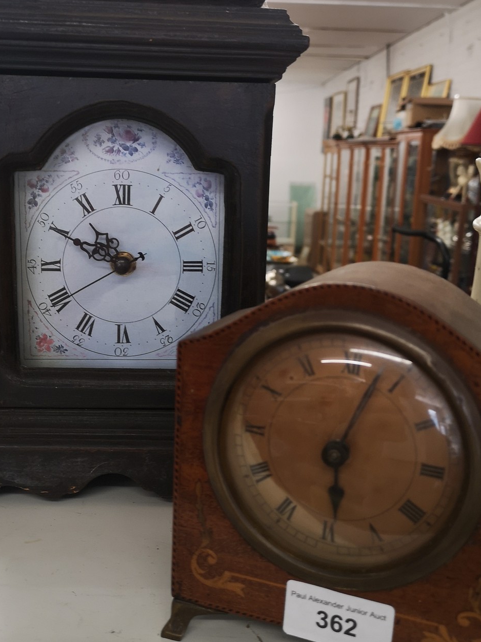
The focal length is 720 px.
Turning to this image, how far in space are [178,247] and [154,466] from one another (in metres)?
0.24

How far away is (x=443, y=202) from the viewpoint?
4017 mm

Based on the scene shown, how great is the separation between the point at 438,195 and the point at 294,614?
4.37m

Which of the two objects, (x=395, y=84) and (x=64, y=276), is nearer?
(x=64, y=276)

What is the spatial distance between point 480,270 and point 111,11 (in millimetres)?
485

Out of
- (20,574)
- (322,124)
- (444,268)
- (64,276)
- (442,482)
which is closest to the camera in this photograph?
(442,482)

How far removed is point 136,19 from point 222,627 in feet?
1.85

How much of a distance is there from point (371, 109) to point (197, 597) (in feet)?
26.4

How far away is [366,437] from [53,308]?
419 mm

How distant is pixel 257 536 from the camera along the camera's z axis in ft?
1.85

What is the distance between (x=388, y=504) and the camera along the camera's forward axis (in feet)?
1.72

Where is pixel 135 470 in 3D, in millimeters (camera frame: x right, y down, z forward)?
(-115, 163, 786)

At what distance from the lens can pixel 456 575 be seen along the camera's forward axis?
0.53 metres

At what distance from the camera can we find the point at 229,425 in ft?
1.81

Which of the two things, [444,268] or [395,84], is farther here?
[395,84]

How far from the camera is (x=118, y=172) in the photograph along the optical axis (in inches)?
30.2

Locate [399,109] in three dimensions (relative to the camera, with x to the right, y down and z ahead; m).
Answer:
(1.37, -1.83, 6.20)

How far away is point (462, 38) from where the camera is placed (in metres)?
5.32

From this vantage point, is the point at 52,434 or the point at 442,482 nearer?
the point at 442,482

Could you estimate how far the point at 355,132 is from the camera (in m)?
8.65

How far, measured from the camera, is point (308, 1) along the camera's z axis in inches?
218

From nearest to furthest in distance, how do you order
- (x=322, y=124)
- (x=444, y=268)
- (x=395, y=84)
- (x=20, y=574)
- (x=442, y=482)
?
(x=442, y=482) → (x=20, y=574) → (x=444, y=268) → (x=395, y=84) → (x=322, y=124)

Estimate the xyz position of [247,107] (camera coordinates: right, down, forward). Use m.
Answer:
(0.01, -0.22, 0.74)
